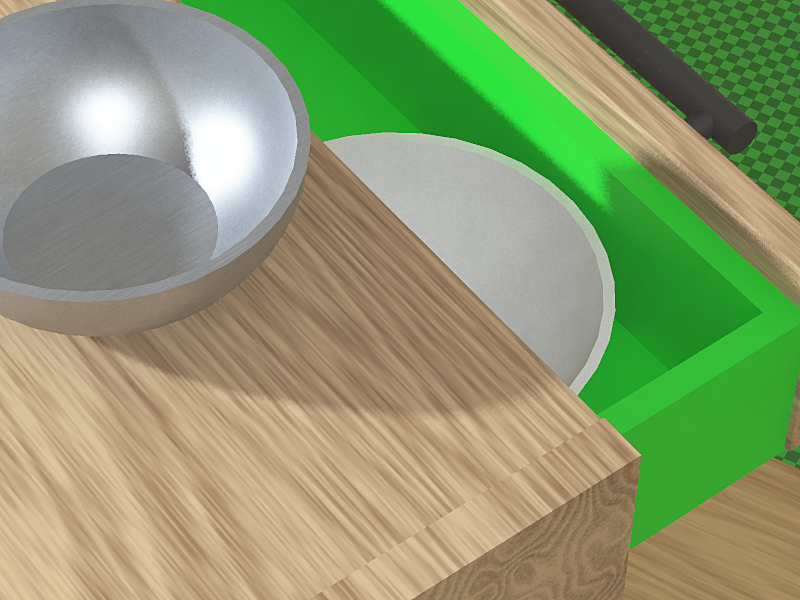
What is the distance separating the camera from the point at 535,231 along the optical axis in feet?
2.247

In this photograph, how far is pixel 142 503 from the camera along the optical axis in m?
0.560

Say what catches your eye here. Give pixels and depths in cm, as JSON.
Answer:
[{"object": "bowl", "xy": [139, 163], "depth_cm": 61.9}]

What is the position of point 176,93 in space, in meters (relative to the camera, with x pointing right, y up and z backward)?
(-0.054, 0.050, -0.619)

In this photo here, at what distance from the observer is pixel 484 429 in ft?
1.882

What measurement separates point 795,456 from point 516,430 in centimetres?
136.3

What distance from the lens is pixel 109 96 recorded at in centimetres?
62.1

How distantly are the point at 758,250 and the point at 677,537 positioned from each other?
344mm

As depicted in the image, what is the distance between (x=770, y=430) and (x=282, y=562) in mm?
162

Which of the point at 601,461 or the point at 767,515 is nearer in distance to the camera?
the point at 601,461

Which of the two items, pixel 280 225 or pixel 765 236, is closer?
pixel 280 225

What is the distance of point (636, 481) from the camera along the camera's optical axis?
0.576 m

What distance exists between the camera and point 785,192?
6.816ft

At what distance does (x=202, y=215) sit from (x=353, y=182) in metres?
0.038

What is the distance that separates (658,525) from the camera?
652mm

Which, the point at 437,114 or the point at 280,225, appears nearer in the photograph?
the point at 280,225

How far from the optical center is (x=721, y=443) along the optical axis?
644 millimetres

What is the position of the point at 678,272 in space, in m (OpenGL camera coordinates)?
(0.071, 0.007, -0.655)
